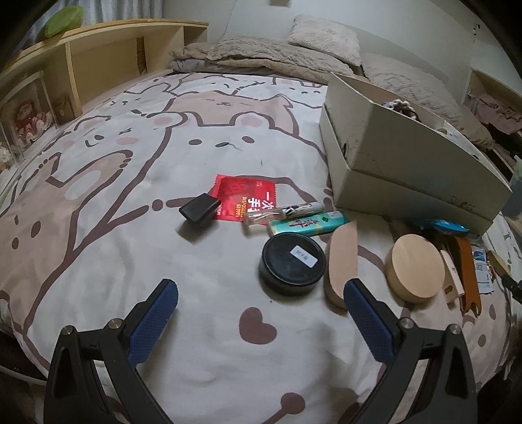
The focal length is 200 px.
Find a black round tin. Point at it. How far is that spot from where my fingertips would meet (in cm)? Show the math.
Where the fingertips would meet: at (258, 275), depth ≈ 13.1 cm
Black round tin: at (292, 264), depth ≈ 13.6 cm
Ahead = object depth - fingertip depth = 13.6 - 13.1 = 0.5 cm
Right of the fingertips ≈ 2.4 cm
Down from the fingertips ≈ -0.6 cm
Distance = sqrt(ahead^2 + right^2 + down^2) = sqrt(0.5^2 + 2.4^2 + (-0.6)^2) = 2.5 cm
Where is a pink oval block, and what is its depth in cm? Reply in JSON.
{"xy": [343, 261], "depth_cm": 14.4}
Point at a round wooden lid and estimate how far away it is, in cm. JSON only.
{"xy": [414, 269], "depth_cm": 13.2}
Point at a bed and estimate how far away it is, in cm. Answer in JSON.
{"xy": [98, 228], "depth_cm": 14.7}
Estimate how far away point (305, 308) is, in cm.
13.0
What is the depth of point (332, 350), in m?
0.109
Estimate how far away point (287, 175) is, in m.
0.234
